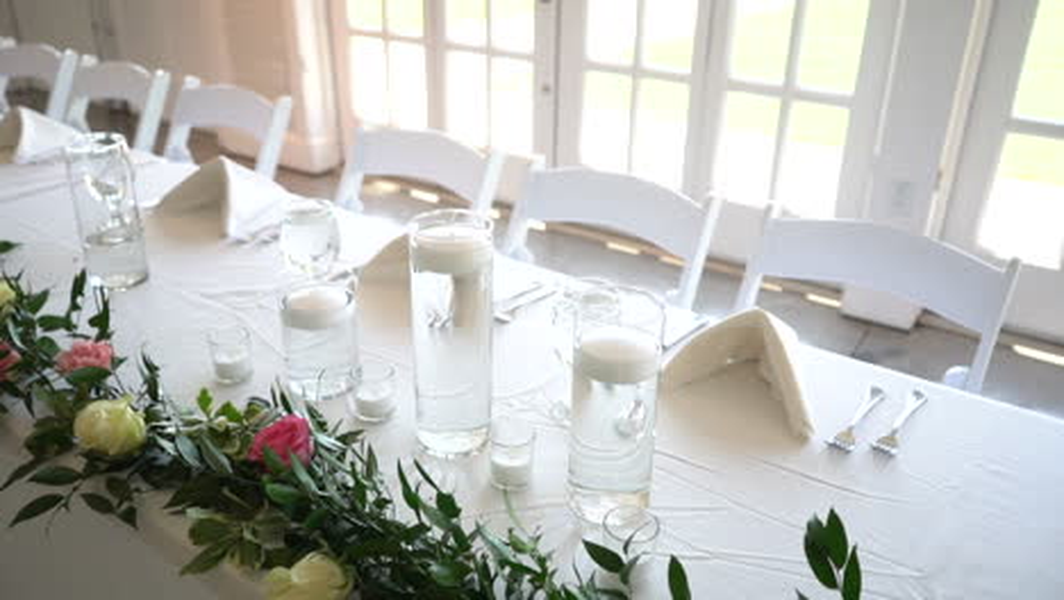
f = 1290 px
does the camera sit more than 2 m from the floating candle at 617,355 no
Along the viewing direction, how far away is the small glass votive at 512,453? 1.27 m
Is the distance from the camera to the silver fork at 899,423 smaller than the distance from the camera to pixel 917,276? yes
How much is the distance from the small glass votive at 512,453 to the silver fork at 899,423? 0.42 m
camera to pixel 733,403 distance pls 1.43 m
I need to know if the folded white napkin at 746,348 is closer than 0.8 m to the camera. no
So how far is the folded white napkin at 746,348 from the floating candle at 617,355? 0.37 m
